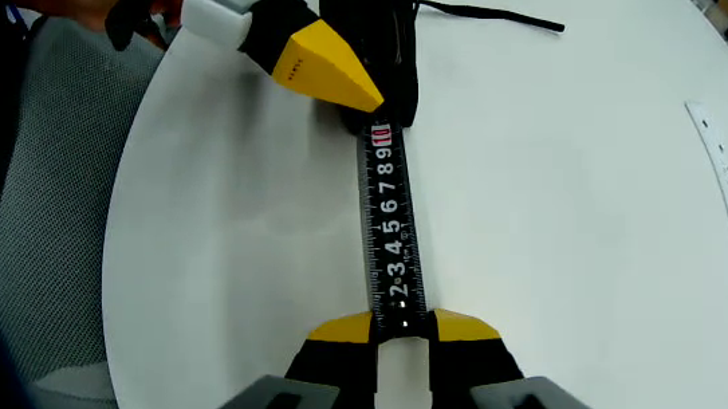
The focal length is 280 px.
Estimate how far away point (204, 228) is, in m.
0.14
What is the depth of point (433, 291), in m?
0.13
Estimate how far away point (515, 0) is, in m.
0.23
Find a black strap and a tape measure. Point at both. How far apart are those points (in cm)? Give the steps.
Black strap: at (463, 11), depth: about 21.0 cm
Tape measure: at (394, 276), depth: about 11.7 cm
Gap across the image: about 19.4 cm
Depth gap = 21.0 - 11.7 = 9.3 cm
Straight-line distance = sqrt(gap across the image^2 + depth gap^2) = sqrt(19.4^2 + 9.3^2) = 21.5 cm
